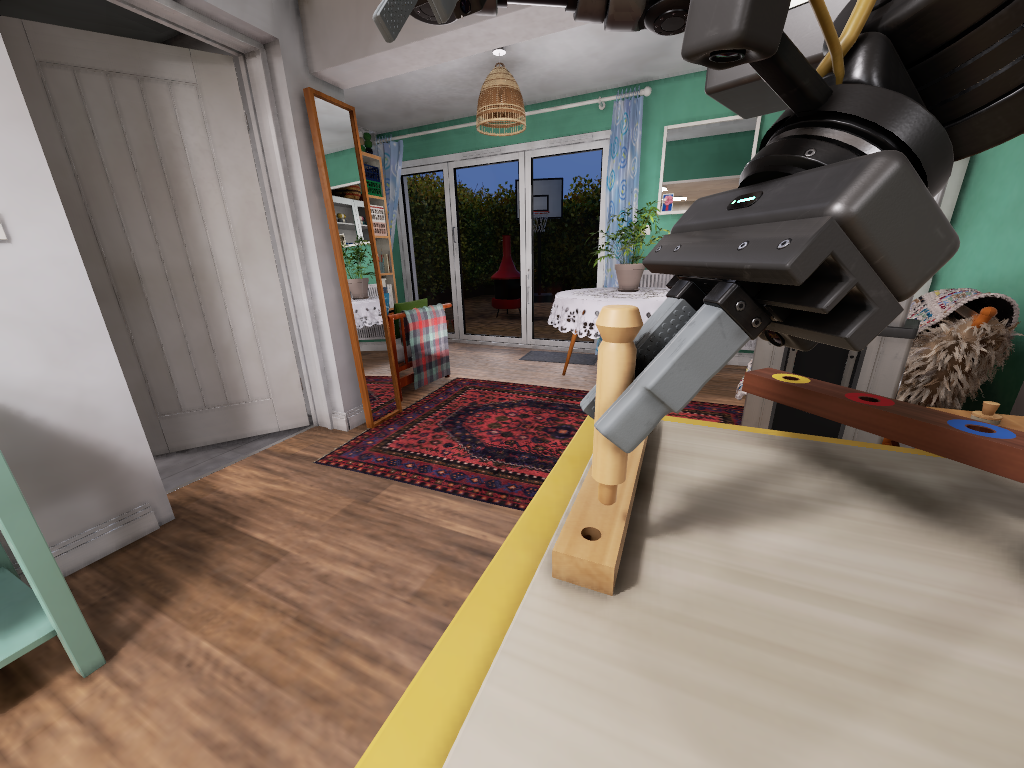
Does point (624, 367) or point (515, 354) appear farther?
point (515, 354)

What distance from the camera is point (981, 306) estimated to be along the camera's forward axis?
1541mm

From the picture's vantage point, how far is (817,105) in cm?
14.7

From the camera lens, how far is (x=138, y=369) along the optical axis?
2.02m

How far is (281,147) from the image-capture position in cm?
196.2

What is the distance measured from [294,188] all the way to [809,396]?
8.028 ft

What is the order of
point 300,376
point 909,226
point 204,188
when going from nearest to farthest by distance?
point 909,226 → point 204,188 → point 300,376

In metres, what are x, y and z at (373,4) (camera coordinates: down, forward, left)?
(-1.696, 1.710, 0.619)

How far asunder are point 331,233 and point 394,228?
2.75 metres

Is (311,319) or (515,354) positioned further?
(515,354)

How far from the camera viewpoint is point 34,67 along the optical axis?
1606mm

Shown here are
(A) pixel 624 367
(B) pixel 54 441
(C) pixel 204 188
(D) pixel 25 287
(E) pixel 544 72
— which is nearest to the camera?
(A) pixel 624 367

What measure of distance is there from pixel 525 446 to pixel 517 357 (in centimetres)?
203.4

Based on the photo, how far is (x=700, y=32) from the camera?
13.0 centimetres

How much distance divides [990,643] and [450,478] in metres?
1.80

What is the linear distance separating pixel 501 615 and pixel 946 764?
0.543 ft

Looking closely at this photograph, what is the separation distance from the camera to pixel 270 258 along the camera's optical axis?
2.17m

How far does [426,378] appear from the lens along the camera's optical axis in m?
3.12

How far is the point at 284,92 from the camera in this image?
187.2 centimetres

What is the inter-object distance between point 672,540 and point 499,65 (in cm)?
338.2

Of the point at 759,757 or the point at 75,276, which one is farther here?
the point at 75,276

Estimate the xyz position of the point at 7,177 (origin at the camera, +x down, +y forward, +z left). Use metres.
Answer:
(-0.616, 1.141, 1.504)

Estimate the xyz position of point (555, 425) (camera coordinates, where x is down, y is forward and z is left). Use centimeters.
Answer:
(26.2, 241.3, -27.4)
